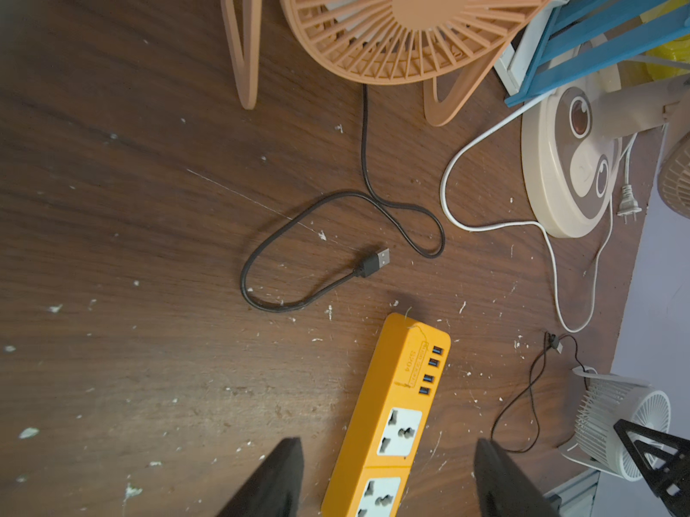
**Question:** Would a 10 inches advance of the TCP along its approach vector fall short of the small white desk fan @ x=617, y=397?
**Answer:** no

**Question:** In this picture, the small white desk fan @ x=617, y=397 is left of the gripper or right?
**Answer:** right

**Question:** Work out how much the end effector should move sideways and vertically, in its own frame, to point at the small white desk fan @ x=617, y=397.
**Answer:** 11.9 inches to the right, 8.4 inches down

